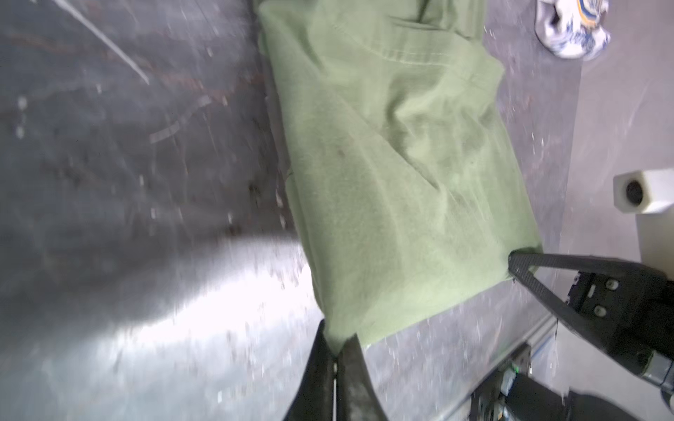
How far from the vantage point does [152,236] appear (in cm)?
11.0

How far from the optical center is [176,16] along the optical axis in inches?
4.26

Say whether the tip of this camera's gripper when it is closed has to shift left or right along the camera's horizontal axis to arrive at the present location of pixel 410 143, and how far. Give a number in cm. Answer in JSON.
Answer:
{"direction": "right", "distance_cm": 5.3}

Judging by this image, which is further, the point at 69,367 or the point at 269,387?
the point at 269,387

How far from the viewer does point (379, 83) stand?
15.6 cm

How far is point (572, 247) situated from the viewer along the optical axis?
1.737 ft

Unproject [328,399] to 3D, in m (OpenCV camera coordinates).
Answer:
(-0.002, 0.048, 0.062)

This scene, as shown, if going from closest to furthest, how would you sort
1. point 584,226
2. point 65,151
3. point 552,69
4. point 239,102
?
point 65,151 → point 239,102 → point 552,69 → point 584,226

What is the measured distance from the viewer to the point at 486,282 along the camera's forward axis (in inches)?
7.89

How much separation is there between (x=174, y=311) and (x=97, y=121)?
0.284 feet

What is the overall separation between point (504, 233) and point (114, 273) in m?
0.263

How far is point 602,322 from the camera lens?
17.5 centimetres

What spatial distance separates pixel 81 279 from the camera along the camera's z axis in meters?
0.098

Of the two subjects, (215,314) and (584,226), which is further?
(584,226)

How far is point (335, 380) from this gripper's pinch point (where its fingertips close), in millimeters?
22

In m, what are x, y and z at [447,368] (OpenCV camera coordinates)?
(0.132, 0.183, 0.279)

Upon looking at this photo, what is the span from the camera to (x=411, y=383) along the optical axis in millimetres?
239

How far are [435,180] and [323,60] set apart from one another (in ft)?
0.368

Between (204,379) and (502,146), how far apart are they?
32.1cm

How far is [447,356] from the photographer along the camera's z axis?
27.6 centimetres

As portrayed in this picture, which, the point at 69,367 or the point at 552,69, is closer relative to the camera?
the point at 69,367

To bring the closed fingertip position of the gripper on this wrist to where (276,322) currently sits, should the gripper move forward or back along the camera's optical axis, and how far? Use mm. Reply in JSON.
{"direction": "forward", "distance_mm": 55}

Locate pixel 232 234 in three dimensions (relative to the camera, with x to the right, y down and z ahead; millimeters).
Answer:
(-57, 16, 130)

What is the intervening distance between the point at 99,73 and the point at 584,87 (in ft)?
2.526

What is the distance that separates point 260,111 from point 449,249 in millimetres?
151

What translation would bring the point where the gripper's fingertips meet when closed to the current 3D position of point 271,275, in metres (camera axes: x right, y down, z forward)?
(-0.039, -0.010, 0.051)

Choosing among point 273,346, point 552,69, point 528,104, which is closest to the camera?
point 273,346
